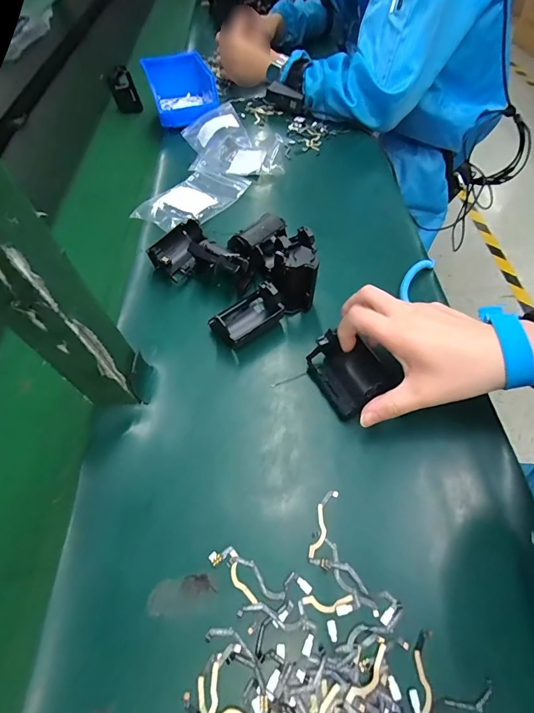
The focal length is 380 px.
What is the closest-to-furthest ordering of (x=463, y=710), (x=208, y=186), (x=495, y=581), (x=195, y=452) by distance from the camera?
(x=463, y=710)
(x=495, y=581)
(x=195, y=452)
(x=208, y=186)

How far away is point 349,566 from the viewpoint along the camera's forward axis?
28.4cm

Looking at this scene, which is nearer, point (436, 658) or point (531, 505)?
point (436, 658)

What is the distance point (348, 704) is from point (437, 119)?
2.844 ft

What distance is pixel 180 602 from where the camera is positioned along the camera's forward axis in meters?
0.279

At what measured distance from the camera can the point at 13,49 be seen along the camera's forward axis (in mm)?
1015

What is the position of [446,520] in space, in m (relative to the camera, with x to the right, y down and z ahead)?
(0.136, 0.123, 0.293)

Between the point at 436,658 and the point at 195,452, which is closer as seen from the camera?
the point at 436,658

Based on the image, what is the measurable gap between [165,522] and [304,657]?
0.131 m

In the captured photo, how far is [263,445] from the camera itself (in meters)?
0.338

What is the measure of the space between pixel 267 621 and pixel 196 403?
0.176m

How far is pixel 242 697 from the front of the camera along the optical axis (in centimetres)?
25.1

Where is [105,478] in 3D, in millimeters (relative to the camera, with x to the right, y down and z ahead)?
(-131, 98, 321)

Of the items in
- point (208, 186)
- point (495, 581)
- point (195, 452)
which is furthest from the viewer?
point (208, 186)

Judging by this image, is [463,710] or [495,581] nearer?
[463,710]

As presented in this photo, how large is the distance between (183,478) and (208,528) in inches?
1.76

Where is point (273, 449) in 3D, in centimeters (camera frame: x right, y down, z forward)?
(0.6, 8.0, 33.6)

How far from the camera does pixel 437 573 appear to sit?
0.278 meters

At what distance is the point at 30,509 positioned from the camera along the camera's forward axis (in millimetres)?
341

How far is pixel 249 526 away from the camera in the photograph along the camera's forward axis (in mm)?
304

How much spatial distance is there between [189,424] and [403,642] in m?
0.222

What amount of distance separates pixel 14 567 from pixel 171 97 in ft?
2.642

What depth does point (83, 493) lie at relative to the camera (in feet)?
1.035
